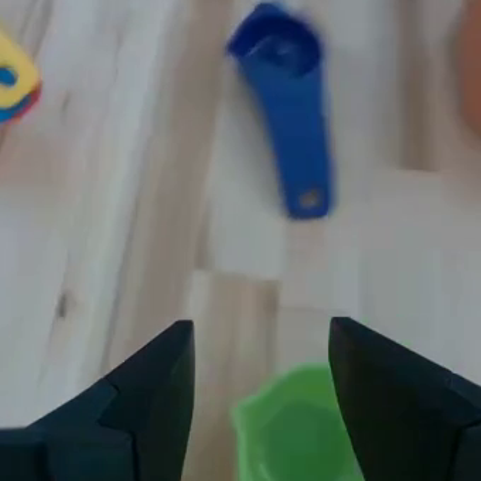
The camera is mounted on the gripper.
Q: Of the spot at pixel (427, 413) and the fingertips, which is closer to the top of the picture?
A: The fingertips
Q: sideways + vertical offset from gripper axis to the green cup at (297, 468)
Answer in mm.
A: Right 22 millimetres, then down 90 millimetres
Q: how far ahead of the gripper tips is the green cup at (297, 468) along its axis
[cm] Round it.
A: 5 centimetres
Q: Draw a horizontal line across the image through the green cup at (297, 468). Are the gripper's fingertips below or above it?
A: Above
